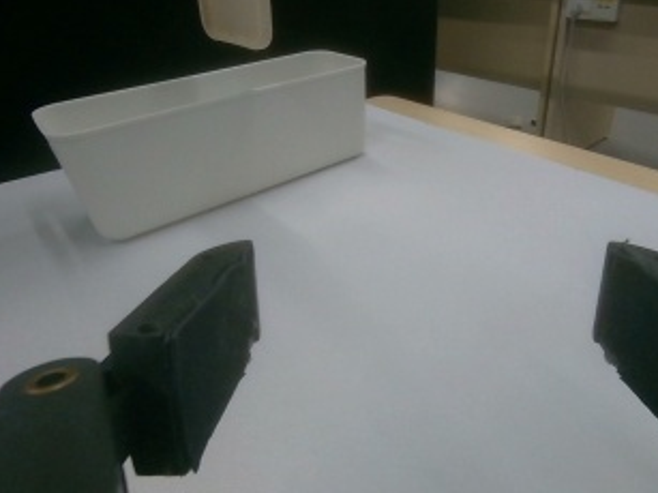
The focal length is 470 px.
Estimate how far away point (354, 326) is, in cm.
28.0
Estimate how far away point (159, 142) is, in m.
0.35
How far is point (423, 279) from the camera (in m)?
0.32
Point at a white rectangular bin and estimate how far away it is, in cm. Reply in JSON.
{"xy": [176, 144], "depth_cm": 36.1}
